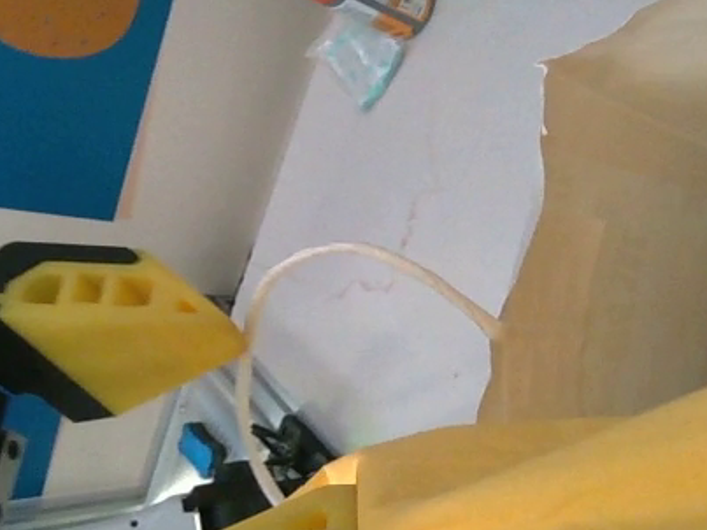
[INFO] excess range of the spot at pixel <272, 309> relative to the spot at pixel <369, 7>: 7 in
[INFO] excess range of the spot at pixel <158, 479> relative to the spot at pixel <569, 288>: 25 in
[INFO] excess range of the spot at pixel <274, 188> relative to the spot at pixel <642, 78>: 21 in
[INFO] depth at the spot at pixel <172, 408>: 32 in
[INFO] the spot at pixel <569, 288> distance from the spot at pixel <172, 408>: 27 in
[INFO] measured distance the spot at pixel <272, 309> to the spot at pixel <369, 7>: 12 in
